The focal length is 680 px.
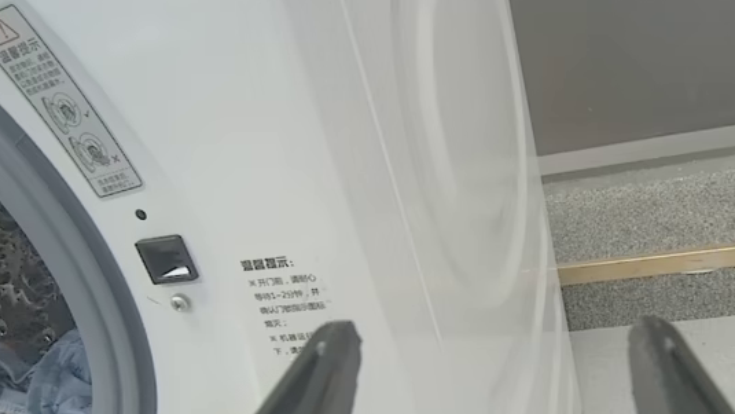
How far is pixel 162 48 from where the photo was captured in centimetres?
26.2

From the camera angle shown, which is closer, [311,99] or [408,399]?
[311,99]

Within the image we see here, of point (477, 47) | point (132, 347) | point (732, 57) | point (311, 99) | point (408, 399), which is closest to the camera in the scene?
point (311, 99)

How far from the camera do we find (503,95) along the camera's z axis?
0.548 m

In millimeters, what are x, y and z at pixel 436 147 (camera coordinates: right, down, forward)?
(37, -32, 369)

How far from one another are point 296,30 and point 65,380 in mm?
381

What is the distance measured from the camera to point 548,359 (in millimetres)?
635

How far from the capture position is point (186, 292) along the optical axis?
0.333 meters

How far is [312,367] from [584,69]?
43.73 inches

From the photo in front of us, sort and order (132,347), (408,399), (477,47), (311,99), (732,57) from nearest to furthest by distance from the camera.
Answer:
1. (311,99)
2. (408,399)
3. (132,347)
4. (477,47)
5. (732,57)

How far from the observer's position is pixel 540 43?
3.661 feet

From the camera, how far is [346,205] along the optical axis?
0.270 metres

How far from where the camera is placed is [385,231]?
29.4 centimetres

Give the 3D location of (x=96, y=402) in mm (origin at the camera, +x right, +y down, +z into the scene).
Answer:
(-142, 104, 383)

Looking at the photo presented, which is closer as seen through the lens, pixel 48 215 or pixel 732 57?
pixel 48 215

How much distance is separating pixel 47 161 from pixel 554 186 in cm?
100.0

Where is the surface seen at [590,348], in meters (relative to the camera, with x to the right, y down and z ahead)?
(0.321, 0.207, 0.944)

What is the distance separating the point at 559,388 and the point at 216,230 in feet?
1.673

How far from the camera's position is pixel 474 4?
0.486 m

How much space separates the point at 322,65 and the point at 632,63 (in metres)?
0.959

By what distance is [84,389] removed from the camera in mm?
510

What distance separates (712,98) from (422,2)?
0.887 metres

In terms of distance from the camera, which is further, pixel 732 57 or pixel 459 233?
pixel 732 57
